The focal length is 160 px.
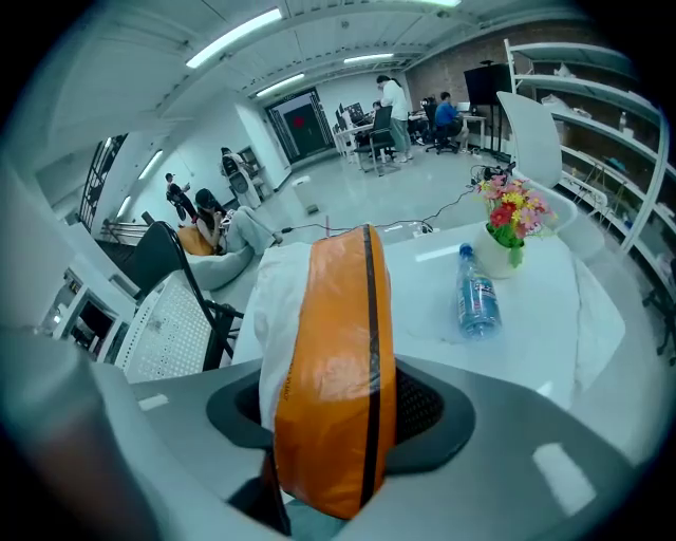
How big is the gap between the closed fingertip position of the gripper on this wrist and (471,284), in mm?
249

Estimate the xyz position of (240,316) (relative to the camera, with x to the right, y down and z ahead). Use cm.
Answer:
(-38.0, 16.0, 55.0)

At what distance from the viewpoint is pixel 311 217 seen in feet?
5.824

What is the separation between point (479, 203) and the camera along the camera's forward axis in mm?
1075

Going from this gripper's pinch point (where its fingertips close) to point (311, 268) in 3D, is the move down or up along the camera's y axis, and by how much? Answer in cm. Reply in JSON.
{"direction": "up", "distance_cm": 5.6}

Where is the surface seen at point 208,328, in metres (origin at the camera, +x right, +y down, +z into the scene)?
(-0.438, 0.178, 0.435)

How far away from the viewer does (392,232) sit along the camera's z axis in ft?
3.746

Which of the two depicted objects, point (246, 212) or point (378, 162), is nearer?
point (246, 212)

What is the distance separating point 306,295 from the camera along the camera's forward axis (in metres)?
0.075

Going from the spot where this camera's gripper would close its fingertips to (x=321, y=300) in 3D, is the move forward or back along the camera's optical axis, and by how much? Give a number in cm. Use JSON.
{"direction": "back", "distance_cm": 3.2}

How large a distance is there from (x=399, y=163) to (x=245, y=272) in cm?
289.7

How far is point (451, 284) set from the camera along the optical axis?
0.293 metres

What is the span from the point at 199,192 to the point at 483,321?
2024 mm

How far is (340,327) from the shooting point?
0.223 ft

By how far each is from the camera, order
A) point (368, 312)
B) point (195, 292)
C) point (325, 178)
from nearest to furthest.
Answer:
point (368, 312)
point (195, 292)
point (325, 178)

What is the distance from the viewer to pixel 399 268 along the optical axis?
362 mm

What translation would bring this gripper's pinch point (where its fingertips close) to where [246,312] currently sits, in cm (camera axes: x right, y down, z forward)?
(-26.0, 5.5, 31.4)

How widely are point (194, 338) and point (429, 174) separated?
2593 millimetres

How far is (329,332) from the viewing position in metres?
0.067

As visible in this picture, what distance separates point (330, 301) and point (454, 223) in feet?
4.393

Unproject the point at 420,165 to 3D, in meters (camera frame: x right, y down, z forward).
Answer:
(1.297, -1.732, 2.053)

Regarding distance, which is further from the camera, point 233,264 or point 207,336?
point 233,264

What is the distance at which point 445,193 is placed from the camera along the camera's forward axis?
1.313m

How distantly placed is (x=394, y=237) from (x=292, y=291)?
1.147m

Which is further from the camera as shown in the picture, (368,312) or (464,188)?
(464,188)

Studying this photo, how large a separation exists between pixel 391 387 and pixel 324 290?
0.056 meters

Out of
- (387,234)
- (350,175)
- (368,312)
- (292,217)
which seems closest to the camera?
(368,312)
